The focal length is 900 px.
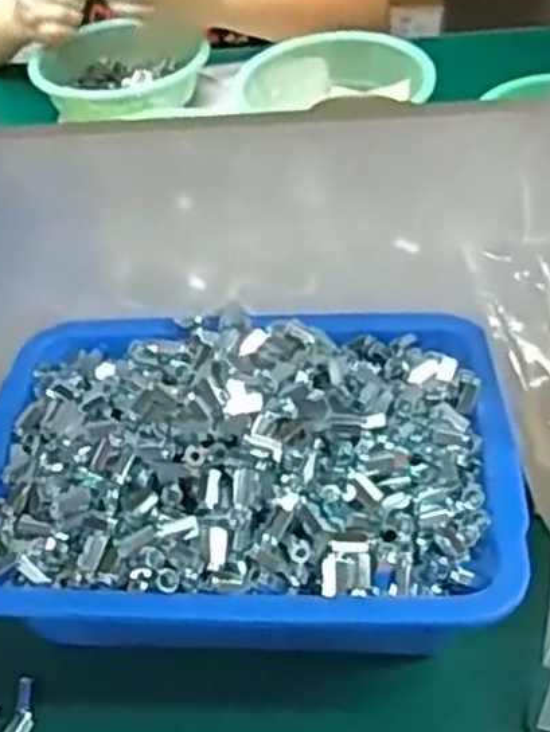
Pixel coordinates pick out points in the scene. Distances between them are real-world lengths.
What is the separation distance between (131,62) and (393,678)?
31.97 inches

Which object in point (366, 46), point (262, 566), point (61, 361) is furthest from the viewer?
point (366, 46)

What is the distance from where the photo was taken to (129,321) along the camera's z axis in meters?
0.610

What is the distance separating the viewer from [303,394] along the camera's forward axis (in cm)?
50.5

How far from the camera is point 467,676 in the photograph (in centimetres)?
49.6

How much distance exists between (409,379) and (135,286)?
192mm

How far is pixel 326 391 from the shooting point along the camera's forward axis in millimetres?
512

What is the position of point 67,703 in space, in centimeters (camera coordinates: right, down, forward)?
(-12.1, 19.7, 49.7)

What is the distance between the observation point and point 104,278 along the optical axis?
607 millimetres

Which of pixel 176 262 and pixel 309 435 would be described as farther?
pixel 176 262

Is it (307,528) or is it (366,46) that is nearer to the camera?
(307,528)

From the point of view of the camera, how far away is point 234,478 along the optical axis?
467 mm

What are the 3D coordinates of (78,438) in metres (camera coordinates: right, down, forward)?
(-0.109, 0.041, 0.492)

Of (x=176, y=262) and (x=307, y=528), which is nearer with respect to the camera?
(x=307, y=528)

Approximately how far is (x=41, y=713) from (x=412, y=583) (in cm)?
22.6

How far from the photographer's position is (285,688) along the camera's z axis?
0.518m

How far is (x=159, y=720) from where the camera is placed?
0.501 metres

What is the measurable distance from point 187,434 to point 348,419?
8.8 cm

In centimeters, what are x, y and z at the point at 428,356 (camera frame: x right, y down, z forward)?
(9.2, -0.3, 55.8)

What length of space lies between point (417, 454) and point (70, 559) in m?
0.195

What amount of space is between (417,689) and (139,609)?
17.5cm

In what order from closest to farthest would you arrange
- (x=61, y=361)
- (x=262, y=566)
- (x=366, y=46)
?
1. (x=262, y=566)
2. (x=61, y=361)
3. (x=366, y=46)

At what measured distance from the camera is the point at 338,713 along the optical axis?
0.504m
